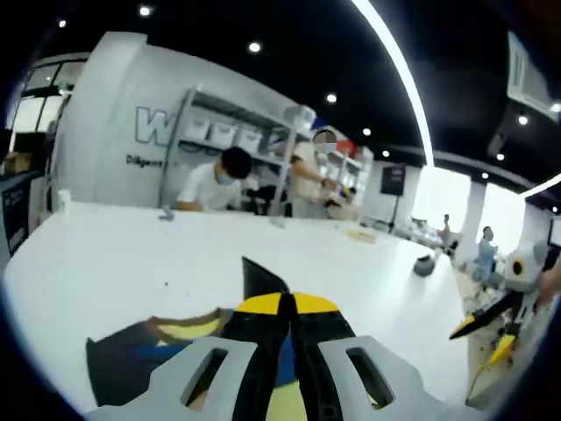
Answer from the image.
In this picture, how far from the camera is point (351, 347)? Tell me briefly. From the lens, point (351, 347) is about 2.0 in away.
